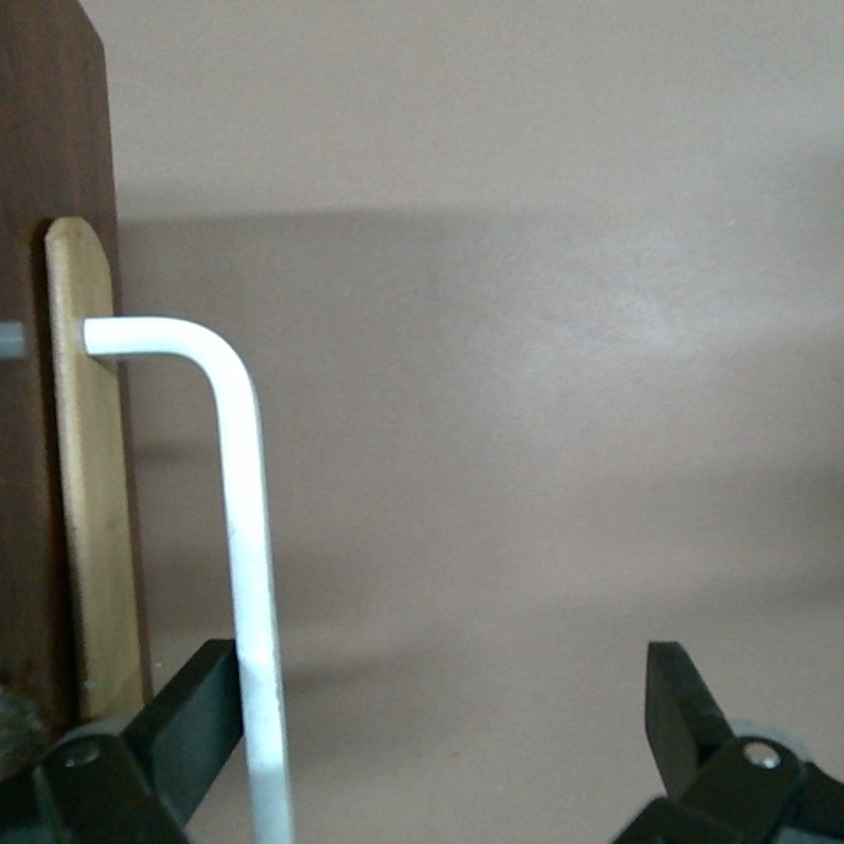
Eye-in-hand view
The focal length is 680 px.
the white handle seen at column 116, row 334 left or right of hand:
Left.
